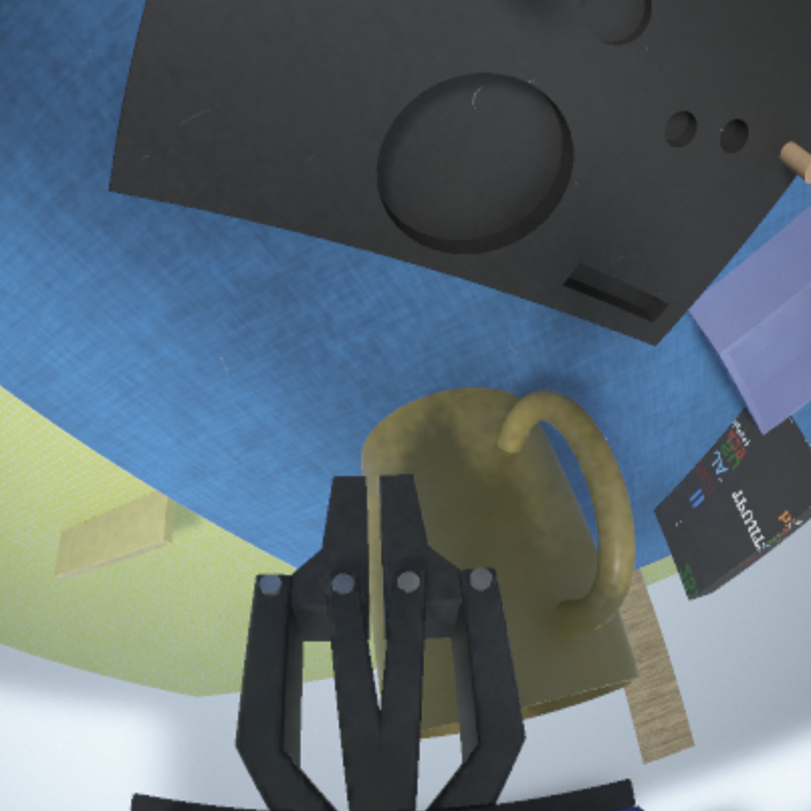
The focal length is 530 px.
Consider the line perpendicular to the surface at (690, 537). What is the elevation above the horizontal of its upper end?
Approximately 0 deg.
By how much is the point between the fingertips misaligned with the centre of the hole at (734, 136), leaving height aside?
Approximately 5.5 in.
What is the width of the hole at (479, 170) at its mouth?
Approximately 2.1 in.
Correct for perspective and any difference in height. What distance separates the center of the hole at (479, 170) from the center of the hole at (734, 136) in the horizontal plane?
Approximately 3.2 in.
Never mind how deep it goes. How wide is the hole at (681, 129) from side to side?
Approximately 0.5 in.
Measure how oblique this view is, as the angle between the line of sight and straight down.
Approximately 52 deg.
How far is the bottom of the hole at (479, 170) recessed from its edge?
Approximately 0.3 in.
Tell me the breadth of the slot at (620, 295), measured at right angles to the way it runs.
Approximately 0.4 in.
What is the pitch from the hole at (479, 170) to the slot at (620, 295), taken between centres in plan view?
Approximately 2.8 in.
